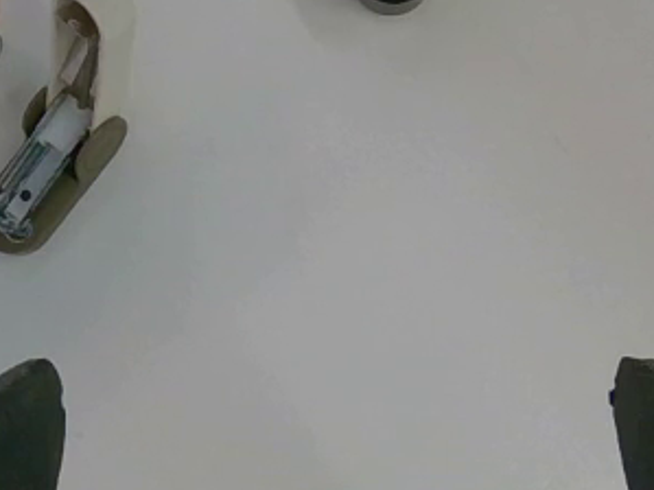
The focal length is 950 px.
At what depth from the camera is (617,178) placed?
34.1 centimetres

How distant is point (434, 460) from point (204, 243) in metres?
0.114

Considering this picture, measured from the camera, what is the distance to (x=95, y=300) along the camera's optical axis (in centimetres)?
34.9

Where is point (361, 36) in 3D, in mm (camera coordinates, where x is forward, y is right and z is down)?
(354, 13, -78)

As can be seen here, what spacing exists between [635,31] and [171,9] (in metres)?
0.173

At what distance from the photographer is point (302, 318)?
0.343 metres

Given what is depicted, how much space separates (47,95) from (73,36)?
0.120ft

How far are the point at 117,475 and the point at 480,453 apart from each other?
0.429ft

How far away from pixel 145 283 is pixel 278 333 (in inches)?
2.07

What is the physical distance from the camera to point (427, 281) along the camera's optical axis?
34.1 centimetres

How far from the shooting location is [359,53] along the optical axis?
0.354 metres

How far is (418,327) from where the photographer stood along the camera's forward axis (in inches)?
13.37

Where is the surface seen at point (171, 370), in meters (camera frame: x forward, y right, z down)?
(0.344, -0.056, 0.046)

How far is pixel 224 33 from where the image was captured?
14.10 inches

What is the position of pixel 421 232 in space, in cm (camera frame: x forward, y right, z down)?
(34.4, 3.4, -0.4)

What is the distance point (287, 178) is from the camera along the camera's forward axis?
1.147 ft

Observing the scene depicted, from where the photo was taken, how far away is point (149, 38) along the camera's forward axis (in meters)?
0.360

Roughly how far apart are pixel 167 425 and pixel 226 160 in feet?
0.325
